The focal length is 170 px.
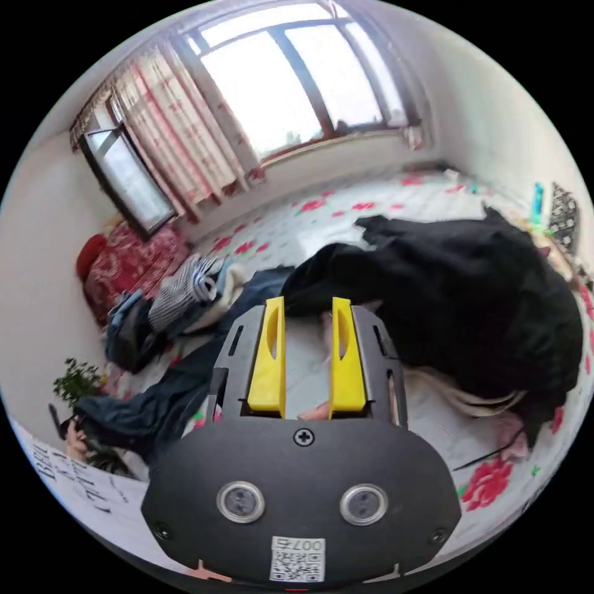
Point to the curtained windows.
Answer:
(297,86)

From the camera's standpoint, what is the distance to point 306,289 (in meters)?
0.443

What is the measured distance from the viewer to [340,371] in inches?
2.73

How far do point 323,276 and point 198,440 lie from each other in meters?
0.405

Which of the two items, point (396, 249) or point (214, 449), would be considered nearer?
point (214, 449)

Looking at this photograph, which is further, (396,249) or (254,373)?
(396,249)

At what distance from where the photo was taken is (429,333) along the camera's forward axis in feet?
0.850

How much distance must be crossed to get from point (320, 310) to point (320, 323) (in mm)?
54

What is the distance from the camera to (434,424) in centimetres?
21.6

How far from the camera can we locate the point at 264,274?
2.107 feet

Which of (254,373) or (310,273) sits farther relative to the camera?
(310,273)

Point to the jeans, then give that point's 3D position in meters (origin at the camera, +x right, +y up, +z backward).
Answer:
(167, 403), at (-0.437, -0.335, -0.421)

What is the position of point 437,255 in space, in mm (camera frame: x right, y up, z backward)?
(226, 77, -222)

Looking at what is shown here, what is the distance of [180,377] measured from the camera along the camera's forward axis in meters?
0.489

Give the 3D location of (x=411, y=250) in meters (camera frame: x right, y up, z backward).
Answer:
(0.200, 0.093, -0.263)

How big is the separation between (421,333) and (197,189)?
5.666 feet

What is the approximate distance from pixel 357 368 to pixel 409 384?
32.3 cm

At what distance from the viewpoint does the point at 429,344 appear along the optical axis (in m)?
0.268

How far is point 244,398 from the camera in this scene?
0.060 m
